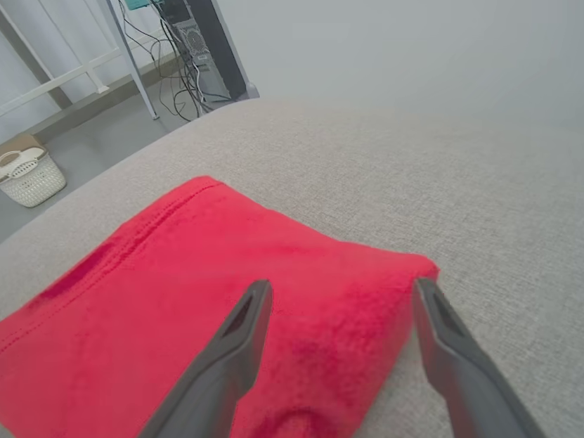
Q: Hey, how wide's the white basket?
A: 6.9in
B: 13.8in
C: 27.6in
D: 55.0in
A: A: 6.9in
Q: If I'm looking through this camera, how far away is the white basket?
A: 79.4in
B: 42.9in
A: B: 42.9in
